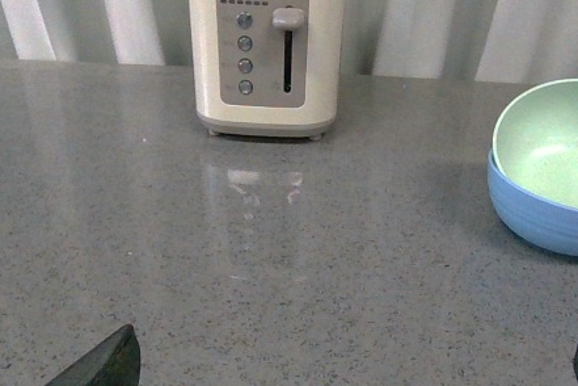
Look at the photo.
* **the blue bowl at column 558, row 227 forward offset from the jaw tips along the gripper's axis:** 9.0 in
* **the blue bowl at column 558, row 227 horizontal offset from tool tip:** Right by 6.5 in
